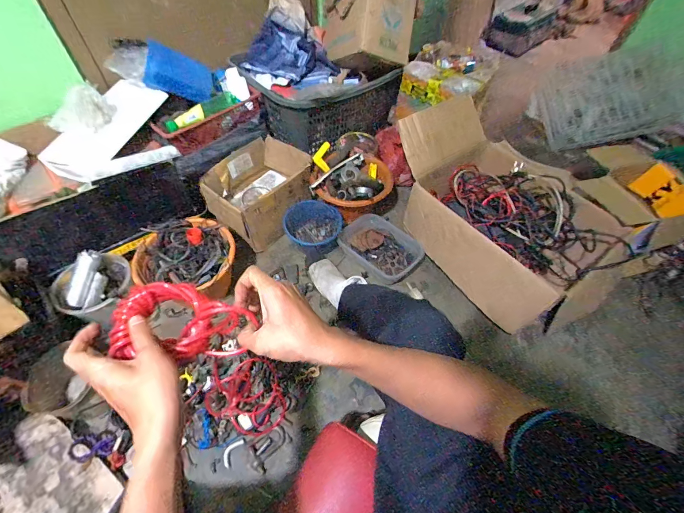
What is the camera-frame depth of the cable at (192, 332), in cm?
38.4
